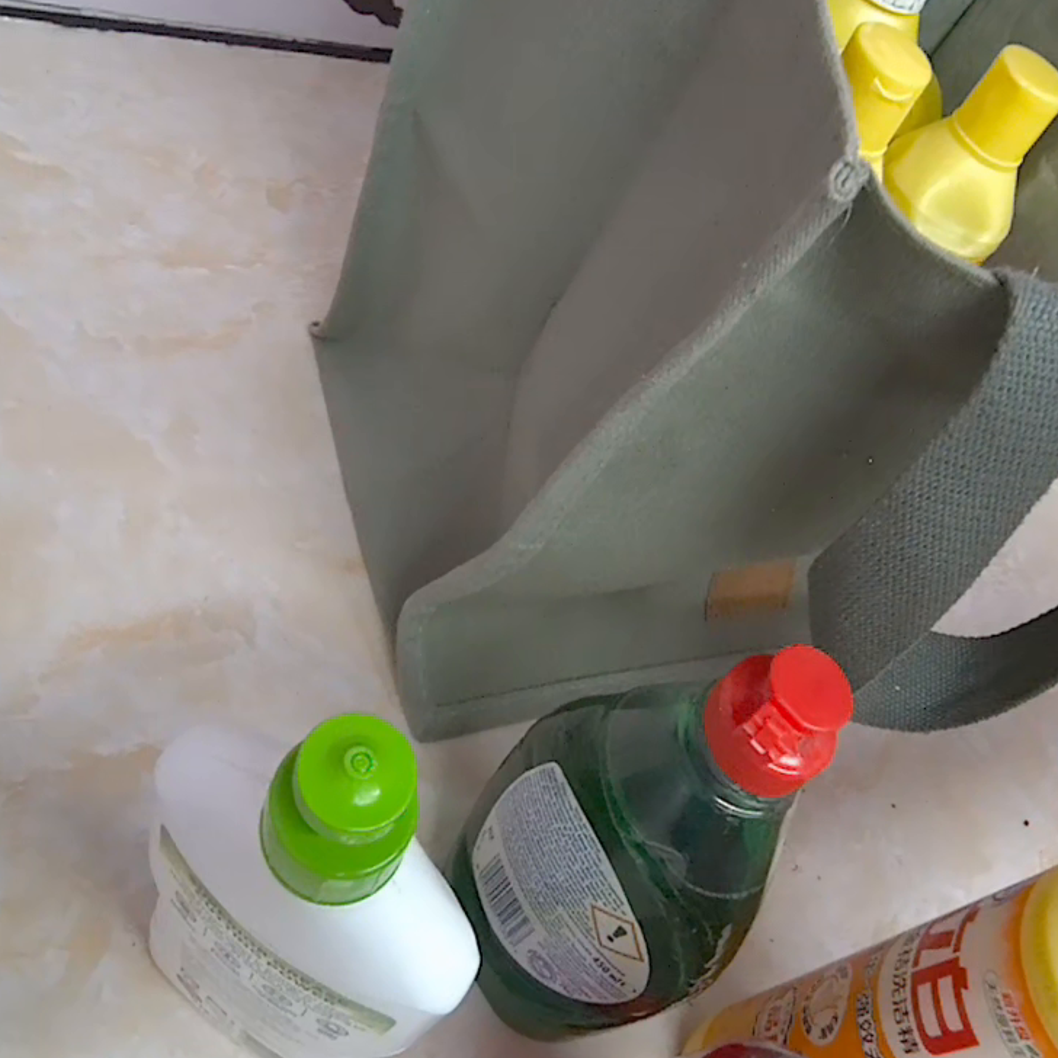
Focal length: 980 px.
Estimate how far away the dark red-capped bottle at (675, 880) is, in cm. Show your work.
Actual span ~ 8.1 cm
Endpoints: (627, 693), (703, 986)
Apparent span = sqrt((703 - 627)**2 + (986 - 693)**2) = 303 px
Depth = focal length * actual span / apparent span = 980 * 8.1 / 303 = 26.2 cm
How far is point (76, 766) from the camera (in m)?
0.354
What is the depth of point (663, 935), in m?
0.267
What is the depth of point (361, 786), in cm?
17.9
